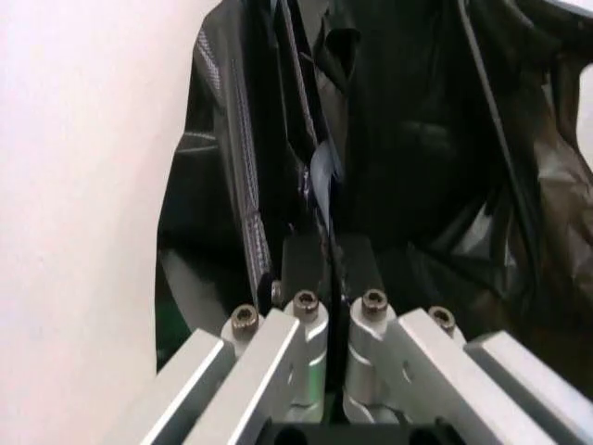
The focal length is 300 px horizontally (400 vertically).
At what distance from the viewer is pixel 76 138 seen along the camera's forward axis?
0.21 metres

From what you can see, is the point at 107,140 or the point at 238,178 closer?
the point at 238,178

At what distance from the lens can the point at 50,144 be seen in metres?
0.20

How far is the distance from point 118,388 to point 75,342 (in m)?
0.06

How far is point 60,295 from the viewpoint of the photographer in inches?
9.71

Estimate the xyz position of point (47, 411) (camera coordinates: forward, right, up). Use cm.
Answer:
(28.7, -24.2, -13.5)

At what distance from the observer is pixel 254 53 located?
13.0 cm

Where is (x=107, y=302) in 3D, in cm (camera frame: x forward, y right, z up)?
(26.4, -16.9, -5.1)

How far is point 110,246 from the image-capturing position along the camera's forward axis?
245mm

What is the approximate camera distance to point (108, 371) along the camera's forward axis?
0.965 ft

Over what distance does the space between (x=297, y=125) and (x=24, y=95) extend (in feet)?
0.60

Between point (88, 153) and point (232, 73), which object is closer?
point (232, 73)

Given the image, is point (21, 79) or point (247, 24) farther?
point (21, 79)

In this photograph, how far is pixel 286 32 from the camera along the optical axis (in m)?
0.13

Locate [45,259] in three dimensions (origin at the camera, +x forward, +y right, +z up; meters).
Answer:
(0.231, -0.196, -0.019)

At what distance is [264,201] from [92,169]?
0.17 m

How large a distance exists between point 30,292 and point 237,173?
22.8 cm

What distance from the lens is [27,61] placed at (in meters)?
0.18

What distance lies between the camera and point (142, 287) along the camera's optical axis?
27.0 centimetres

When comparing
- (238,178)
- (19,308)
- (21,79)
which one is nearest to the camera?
(238,178)

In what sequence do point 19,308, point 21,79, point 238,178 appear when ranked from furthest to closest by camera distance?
point 19,308, point 21,79, point 238,178

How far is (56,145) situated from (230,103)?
0.523ft
